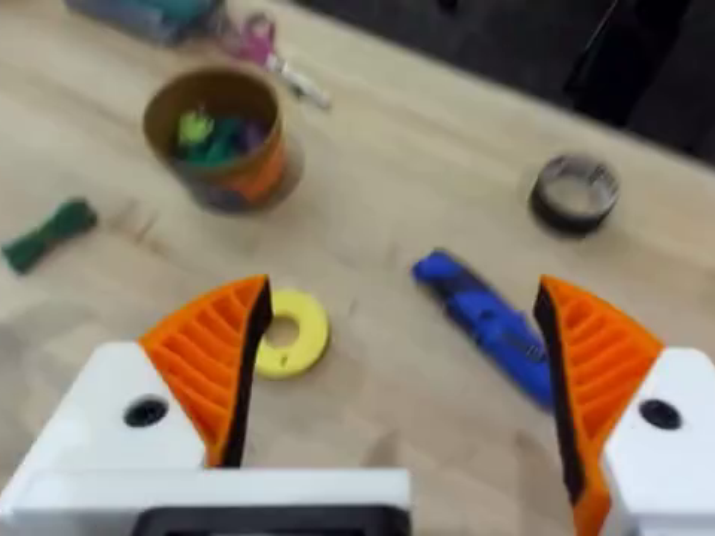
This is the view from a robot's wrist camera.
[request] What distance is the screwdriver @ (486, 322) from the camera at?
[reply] The screwdriver @ (486, 322) appears at a camera distance of 50.5 cm.
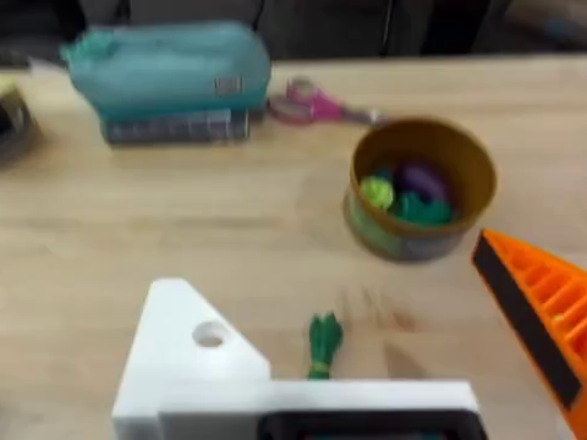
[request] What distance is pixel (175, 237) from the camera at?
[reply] Pixel (175, 237) appears at a camera distance of 50.9 cm.
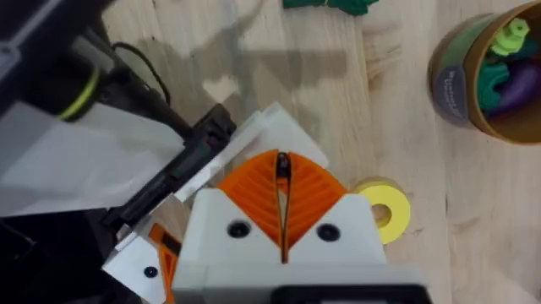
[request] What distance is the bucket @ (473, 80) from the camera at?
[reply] The bucket @ (473, 80) appears at a camera distance of 28.7 cm.
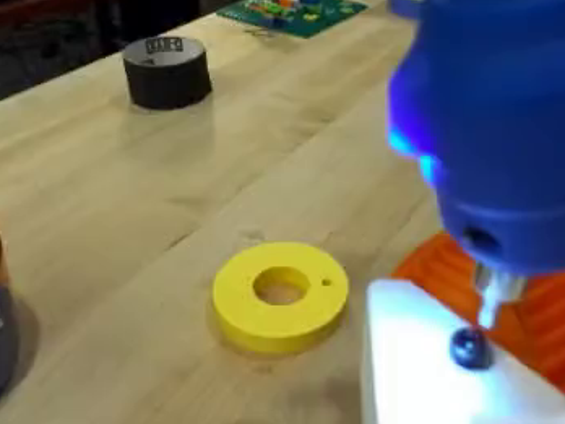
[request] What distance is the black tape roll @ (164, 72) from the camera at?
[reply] The black tape roll @ (164, 72) appears at a camera distance of 60.7 cm.
